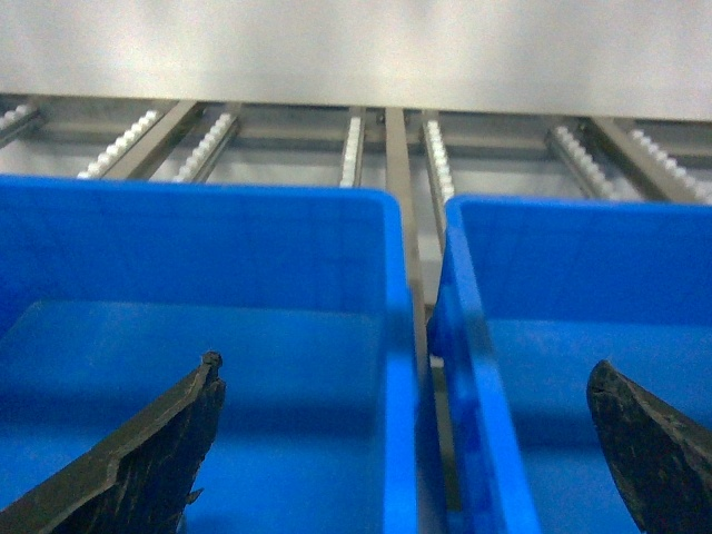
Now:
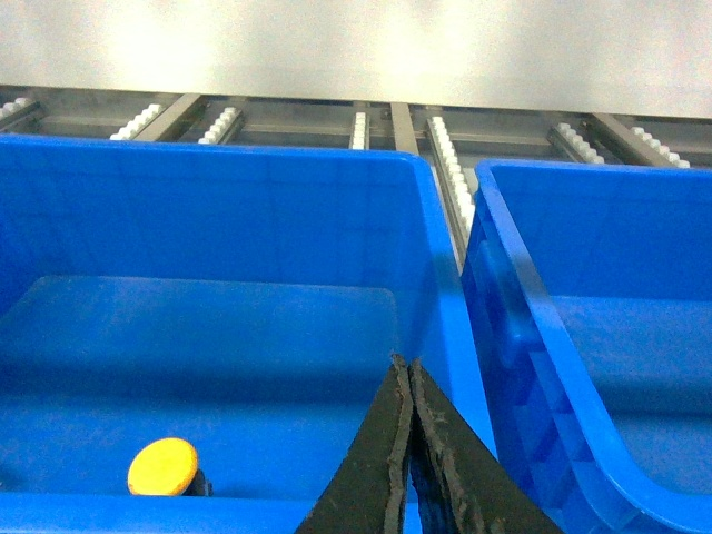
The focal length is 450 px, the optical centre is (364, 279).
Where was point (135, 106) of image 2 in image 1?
[132, 112]
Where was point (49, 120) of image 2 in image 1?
[49, 128]
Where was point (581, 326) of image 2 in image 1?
[554, 353]
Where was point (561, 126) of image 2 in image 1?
[558, 130]
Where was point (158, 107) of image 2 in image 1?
[155, 114]
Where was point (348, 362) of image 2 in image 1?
[323, 391]
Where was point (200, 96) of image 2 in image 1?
[196, 103]
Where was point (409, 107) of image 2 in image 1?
[405, 112]
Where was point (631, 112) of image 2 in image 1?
[631, 115]
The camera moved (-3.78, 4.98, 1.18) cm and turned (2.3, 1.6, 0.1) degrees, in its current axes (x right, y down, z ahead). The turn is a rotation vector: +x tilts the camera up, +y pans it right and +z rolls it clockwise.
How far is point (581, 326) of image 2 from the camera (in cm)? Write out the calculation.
Same point in image 1: (554, 353)
Lens distortion: small
Corrected for the turn = (554, 353) rotated by (-2.3, -1.6, -0.1) degrees = (541, 370)
Disparity in y = 370 - 326 = 44 px
Pixels from centre = 370 - 279 = 91 px
Depth = (focal length × move down - pixels from centre × move ahead) / disparity = (450 × 4.98 - 91 × 1.18) / 44 = (2241 - 107.38) / 44 = 2133.62 / 44 = 48.5 cm
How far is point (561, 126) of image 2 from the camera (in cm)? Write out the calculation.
Same point in image 1: (558, 130)
Lens distortion: small
Corrected for the turn = (558, 130) rotated by (-2.3, -1.6, -0.1) degrees = (541, 151)
Disparity in y = 151 - 126 = 25 px
Pixels from centre = 151 - 279 = -128 px
Depth = (focal length × move down - pixels from centre × move ahead) / disparity = (450 × 4.98 - (-128) × 1.18) / 25 = (2241 - (-151.04)) / 25 = 2392.04 / 25 = 95.7 cm
